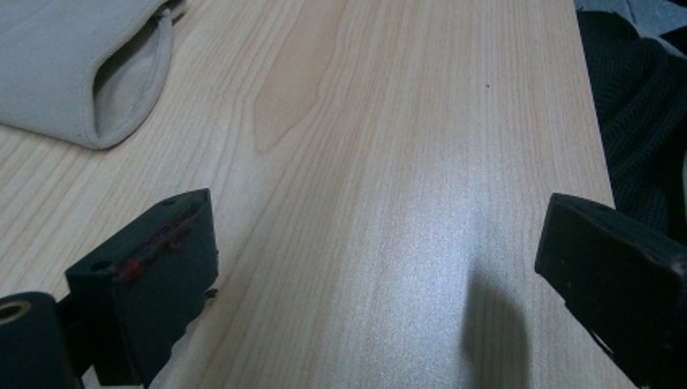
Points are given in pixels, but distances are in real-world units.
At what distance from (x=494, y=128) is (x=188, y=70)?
12.6 cm

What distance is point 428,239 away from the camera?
0.371ft

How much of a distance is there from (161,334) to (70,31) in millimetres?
149

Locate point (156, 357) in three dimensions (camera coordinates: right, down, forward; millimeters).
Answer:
(-35, 30, 65)

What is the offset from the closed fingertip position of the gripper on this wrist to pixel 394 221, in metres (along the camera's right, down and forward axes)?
(0.007, 0.001, 0.002)

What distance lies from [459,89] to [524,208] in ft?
0.189

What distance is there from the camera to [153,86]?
135mm

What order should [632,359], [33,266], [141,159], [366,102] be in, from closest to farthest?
[632,359] < [33,266] < [141,159] < [366,102]

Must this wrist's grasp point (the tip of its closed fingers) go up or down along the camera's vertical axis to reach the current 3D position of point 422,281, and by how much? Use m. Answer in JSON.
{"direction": "down", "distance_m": 0.018}

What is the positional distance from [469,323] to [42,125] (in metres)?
0.153

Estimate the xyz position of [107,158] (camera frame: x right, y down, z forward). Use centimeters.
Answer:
(-8.1, -1.3, 12.0)

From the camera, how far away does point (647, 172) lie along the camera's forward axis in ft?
0.524

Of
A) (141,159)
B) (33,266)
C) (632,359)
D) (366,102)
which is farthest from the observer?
(366,102)

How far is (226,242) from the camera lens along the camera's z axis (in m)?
0.107

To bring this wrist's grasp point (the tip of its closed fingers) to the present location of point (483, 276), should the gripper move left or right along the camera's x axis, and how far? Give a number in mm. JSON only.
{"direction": "right", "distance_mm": 33}

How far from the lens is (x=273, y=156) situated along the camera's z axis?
12.5 centimetres

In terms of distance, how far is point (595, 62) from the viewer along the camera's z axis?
0.189 m

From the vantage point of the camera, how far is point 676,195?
0.153 meters

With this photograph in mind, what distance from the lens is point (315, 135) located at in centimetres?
13.1

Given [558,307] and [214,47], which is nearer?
[558,307]

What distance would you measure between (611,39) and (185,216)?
0.248 m

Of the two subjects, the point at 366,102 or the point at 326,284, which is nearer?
the point at 326,284

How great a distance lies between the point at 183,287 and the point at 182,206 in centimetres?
1.8

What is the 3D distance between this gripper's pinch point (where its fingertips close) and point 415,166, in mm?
28

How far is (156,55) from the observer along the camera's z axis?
5.63 inches

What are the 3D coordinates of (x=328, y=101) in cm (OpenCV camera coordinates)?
(-0.6, -3.7, 14.0)

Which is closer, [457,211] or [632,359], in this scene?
[632,359]
